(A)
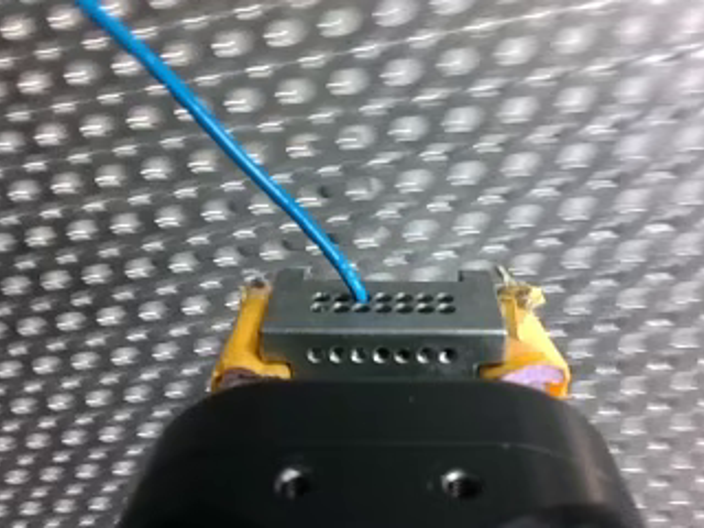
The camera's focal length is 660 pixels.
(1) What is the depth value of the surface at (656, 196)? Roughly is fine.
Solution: 11 in
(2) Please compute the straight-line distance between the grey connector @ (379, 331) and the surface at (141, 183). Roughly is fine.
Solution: 9 in
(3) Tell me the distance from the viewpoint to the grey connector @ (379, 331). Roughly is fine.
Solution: 4 in
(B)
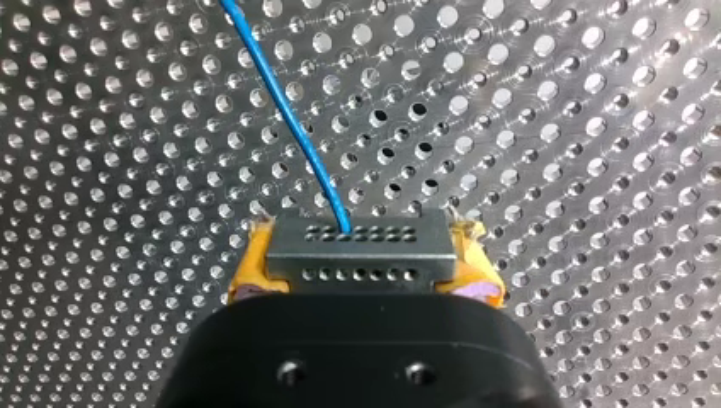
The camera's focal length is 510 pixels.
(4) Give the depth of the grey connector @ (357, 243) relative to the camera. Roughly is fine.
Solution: 4 in
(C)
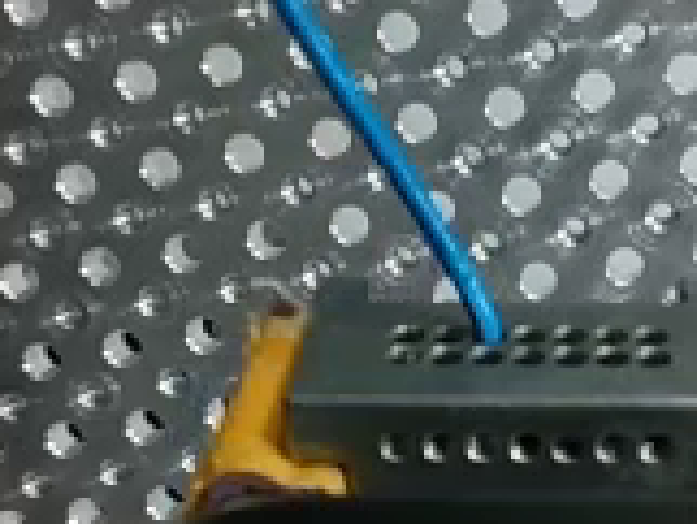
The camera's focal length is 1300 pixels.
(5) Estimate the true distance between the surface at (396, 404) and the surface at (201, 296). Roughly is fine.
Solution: 9 in
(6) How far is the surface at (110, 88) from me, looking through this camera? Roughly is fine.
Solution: 13 in
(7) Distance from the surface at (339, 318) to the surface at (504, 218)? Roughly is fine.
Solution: 8 in
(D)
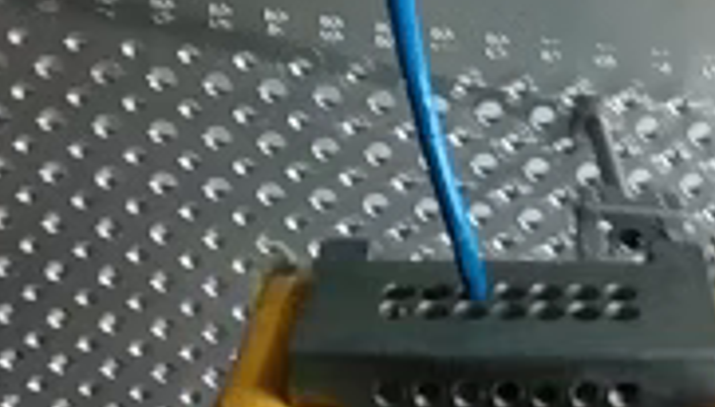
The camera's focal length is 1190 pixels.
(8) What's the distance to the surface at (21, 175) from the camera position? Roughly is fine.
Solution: 19 in
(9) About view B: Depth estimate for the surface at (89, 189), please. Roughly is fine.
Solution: 14 in
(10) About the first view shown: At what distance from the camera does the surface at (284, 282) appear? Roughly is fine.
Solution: 5 in
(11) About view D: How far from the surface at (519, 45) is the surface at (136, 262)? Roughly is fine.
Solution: 7 in
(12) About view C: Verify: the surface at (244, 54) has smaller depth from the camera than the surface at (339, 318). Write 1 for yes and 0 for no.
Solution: 0
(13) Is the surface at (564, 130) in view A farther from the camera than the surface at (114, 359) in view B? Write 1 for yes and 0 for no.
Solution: 0
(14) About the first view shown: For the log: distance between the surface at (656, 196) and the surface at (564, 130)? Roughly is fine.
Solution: 2 in
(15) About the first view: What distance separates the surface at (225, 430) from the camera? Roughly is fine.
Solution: 3 in
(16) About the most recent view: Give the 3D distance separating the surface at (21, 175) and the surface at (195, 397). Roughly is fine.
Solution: 4 in
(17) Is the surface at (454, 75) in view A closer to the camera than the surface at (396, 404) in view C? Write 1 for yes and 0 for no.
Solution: 0
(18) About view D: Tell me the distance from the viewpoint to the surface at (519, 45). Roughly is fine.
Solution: 18 in
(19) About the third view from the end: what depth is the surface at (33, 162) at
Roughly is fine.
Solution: 13 in
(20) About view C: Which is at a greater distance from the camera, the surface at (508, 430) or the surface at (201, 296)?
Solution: the surface at (201, 296)
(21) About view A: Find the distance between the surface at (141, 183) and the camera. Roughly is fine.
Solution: 12 in
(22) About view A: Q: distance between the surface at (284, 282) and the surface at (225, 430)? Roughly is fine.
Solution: 2 in
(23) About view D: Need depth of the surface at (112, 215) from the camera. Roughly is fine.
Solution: 19 in
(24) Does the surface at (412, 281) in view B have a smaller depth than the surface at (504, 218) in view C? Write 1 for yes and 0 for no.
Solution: 1
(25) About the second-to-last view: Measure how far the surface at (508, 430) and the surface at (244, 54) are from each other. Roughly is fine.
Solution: 9 in
